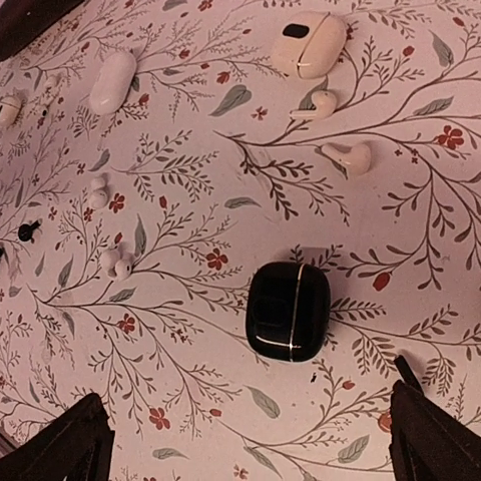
[INFO] viewer distance to the white charging case seen at [309, 45]: 190 mm
[INFO] fingertips → the adjacent earbud seen at [325, 100]: 176 mm
[INFO] Cam view up-or-down from the tool axis for the white charging case seen at [309, 45]: Up
[INFO] the white charging case seen at [309, 45] side relative to gripper (left/right): Right
